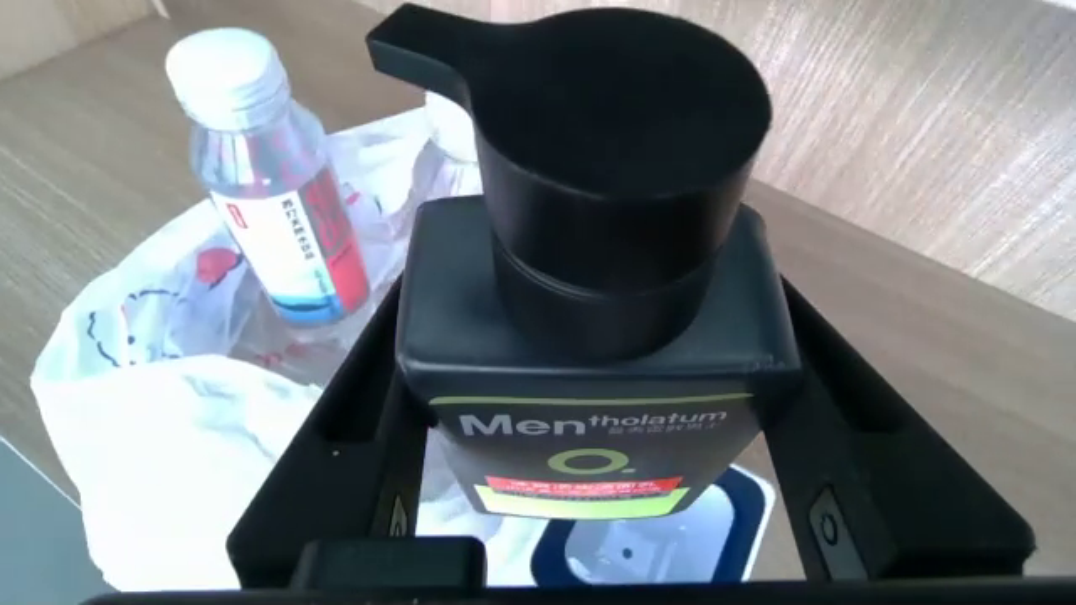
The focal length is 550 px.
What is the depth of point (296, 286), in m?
0.245
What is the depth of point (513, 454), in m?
0.106
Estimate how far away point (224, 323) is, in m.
0.302
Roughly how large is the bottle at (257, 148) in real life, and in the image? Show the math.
True span ~ 13.5 cm
Opposite edges: (191, 36), (353, 309)
Apparent span = sqrt((353 - 191)**2 + (309 - 36)**2) = 317 px
